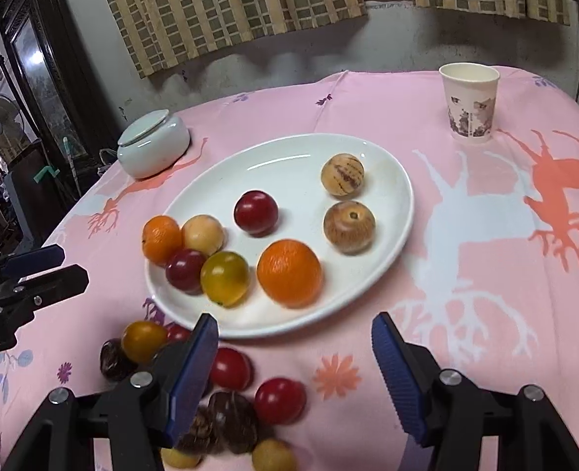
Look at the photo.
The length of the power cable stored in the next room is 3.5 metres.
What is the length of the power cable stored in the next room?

3.5 metres

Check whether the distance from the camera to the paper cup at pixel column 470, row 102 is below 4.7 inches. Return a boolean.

false

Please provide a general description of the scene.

A white oval dish holding small round produce in red, orange, green and brown tones rests on a pink patterned cloth. More of the produce lies in front of the dish, near black gripper parts, while a paper cup and a pale lidded jar stand farther back. A grey surface with checked fabric along its top is visible in the background.

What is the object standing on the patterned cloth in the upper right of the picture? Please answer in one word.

Cup

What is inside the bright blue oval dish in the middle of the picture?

The dish is white; it holds small round produce.

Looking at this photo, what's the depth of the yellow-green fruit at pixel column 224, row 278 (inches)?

8.7 inches

